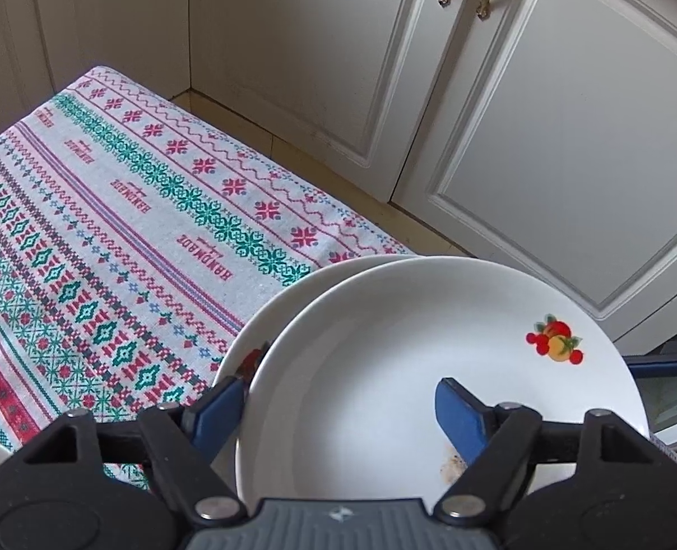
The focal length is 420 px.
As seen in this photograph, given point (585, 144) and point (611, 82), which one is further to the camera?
point (585, 144)

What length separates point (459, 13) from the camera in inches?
20.47

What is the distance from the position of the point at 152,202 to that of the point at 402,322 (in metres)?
0.169

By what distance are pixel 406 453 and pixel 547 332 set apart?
86 millimetres

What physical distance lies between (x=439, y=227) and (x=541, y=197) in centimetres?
24.7

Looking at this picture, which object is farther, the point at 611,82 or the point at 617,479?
the point at 611,82

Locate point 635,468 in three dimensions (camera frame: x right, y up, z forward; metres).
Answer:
(0.058, -0.037, 0.059)

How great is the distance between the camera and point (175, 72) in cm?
93.9

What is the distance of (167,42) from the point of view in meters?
0.845

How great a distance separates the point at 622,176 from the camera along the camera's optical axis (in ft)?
1.778

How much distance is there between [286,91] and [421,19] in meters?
0.375

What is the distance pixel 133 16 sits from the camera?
0.702 meters

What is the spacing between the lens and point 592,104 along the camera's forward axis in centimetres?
50.3

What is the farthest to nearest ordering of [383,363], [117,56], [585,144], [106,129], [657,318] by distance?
[117,56] → [657,318] → [585,144] → [106,129] → [383,363]

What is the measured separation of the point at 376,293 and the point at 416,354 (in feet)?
0.106

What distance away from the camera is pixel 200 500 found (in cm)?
6.1

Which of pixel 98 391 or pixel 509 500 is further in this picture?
pixel 98 391

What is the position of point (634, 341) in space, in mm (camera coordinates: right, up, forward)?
(627, -137, 716)

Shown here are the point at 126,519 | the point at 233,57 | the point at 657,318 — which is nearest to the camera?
the point at 126,519

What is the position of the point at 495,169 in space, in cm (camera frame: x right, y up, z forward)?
(28.0, 18.9, 69.2)

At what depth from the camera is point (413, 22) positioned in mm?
574

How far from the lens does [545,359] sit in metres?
0.175

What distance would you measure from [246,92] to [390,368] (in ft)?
3.019
